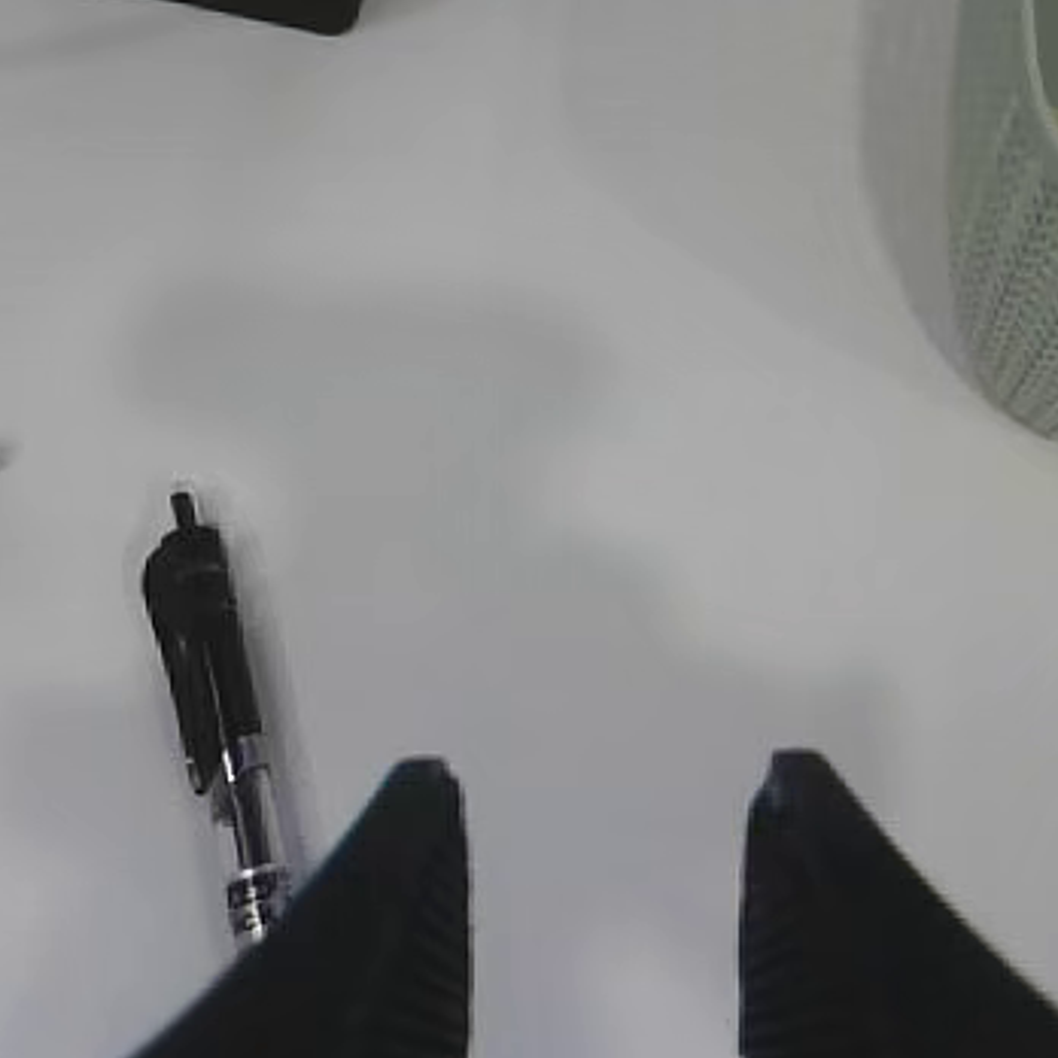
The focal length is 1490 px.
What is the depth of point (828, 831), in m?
0.10
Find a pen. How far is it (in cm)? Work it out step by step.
Location: (208, 682)
Edge pixels: (177, 725), (260, 707)
Size in pixels = sqrt((260 - 177)**2 + (725 - 707)**2) = 85 px
Physical size ~ 1.5 cm
Depth = focal length * physical size / size in pixels = 1490 * 1.5 / 85 = 26.3 cm
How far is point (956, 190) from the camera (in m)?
0.29
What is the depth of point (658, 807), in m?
0.28
